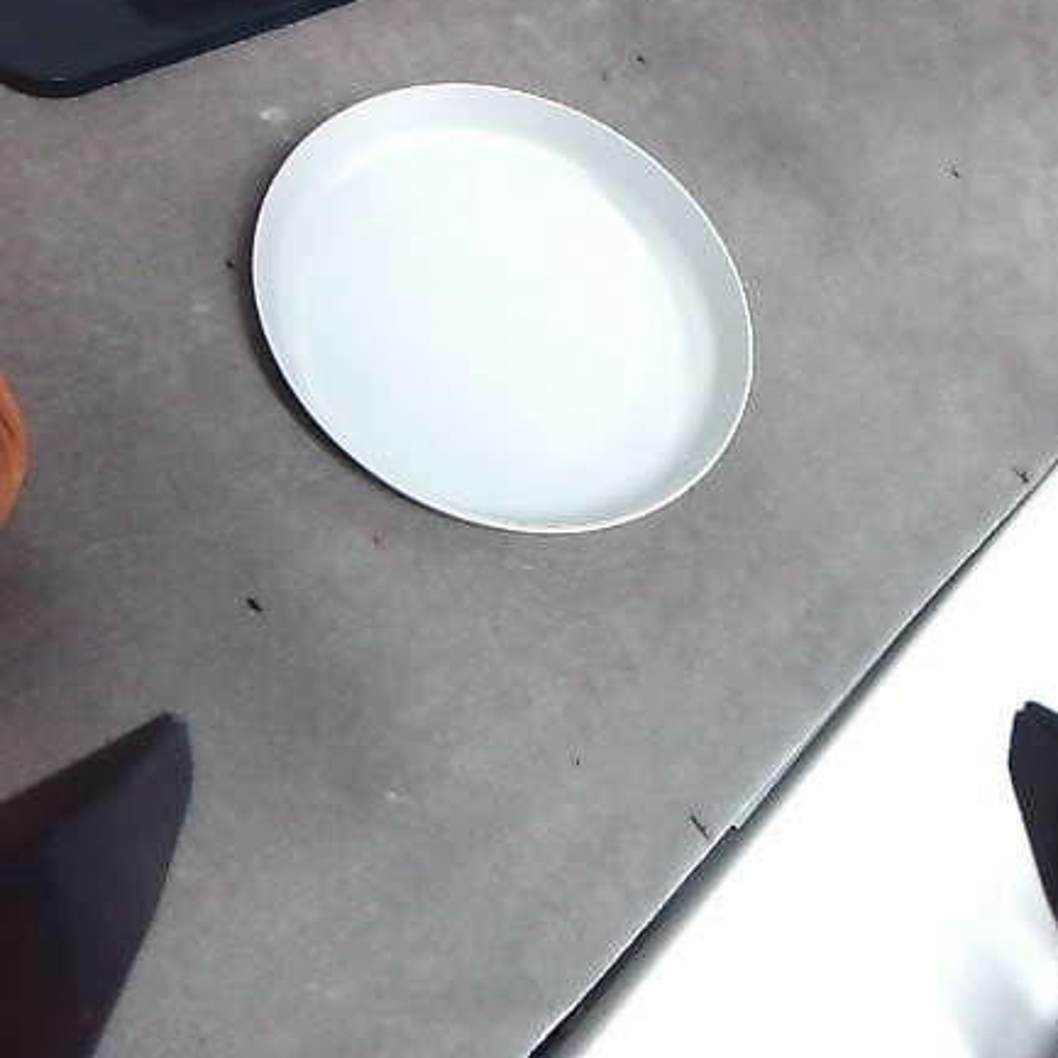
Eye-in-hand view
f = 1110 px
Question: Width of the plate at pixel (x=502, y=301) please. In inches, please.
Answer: The plate at pixel (x=502, y=301): about 7.5 in.

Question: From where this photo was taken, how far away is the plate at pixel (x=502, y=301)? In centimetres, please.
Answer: It's roughly 41.7 cm from the lens.

